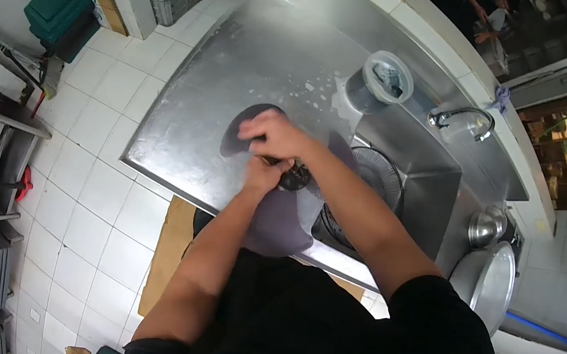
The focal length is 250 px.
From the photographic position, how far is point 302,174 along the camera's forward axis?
0.586 meters

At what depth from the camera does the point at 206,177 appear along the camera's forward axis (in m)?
0.550

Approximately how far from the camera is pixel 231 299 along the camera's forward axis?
6.580ft

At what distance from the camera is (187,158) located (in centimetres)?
54.1

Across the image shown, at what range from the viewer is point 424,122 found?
30.37 inches

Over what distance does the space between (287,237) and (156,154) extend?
35.4 centimetres

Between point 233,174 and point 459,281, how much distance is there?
0.878 m

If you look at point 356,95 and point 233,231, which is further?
point 356,95

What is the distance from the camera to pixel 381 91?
565 mm

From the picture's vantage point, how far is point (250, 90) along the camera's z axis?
593mm

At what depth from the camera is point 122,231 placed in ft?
3.663

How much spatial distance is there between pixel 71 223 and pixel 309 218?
1.305m

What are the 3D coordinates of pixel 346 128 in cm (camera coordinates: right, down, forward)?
(17.3, -13.3, 66.4)

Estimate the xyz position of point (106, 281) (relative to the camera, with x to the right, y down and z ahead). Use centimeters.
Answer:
(-98.3, 57.7, 105.0)

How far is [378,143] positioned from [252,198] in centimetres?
80.0

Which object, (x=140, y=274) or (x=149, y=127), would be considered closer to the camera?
(x=149, y=127)

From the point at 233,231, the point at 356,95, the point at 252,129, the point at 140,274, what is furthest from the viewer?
the point at 140,274

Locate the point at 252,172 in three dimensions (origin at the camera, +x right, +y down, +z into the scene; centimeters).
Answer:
(-6.3, -0.9, 50.9)

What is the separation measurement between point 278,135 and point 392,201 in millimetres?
801

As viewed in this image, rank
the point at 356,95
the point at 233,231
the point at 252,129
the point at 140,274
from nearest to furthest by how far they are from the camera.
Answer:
1. the point at 233,231
2. the point at 252,129
3. the point at 356,95
4. the point at 140,274

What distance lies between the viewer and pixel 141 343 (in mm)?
196

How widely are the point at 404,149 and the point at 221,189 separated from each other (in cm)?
83.2

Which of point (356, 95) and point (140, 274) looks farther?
point (140, 274)
